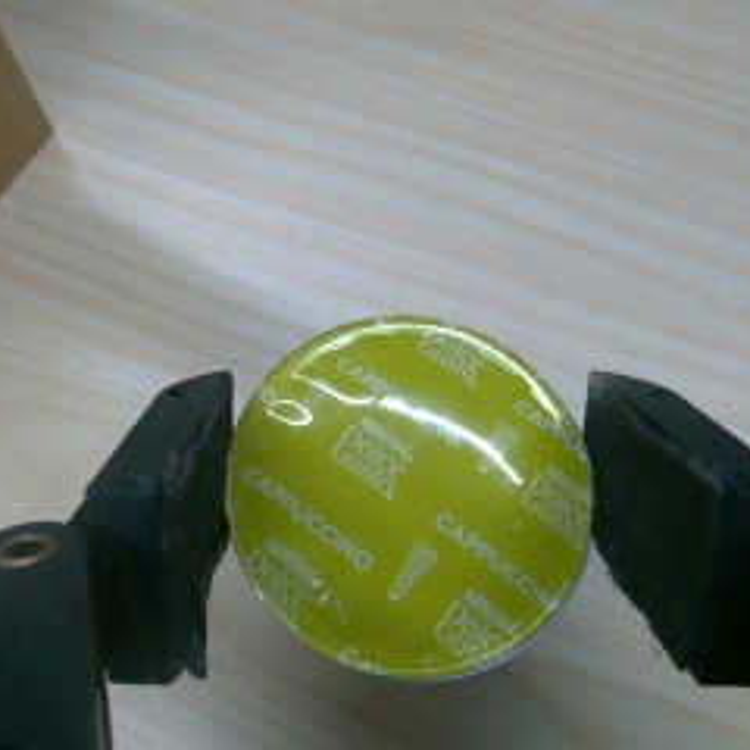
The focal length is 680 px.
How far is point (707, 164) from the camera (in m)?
0.184
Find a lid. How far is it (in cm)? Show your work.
Location: (410, 501)
Edge pixels: (409, 317), (409, 679)
Size in the image = 679 - 317 = 362 px
Real size: about 4.5 cm
Distance from the camera = focal length * real size / size in the image = 680 * 4.5 / 362 = 8.5 cm
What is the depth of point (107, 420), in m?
0.154
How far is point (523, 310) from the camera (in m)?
0.165
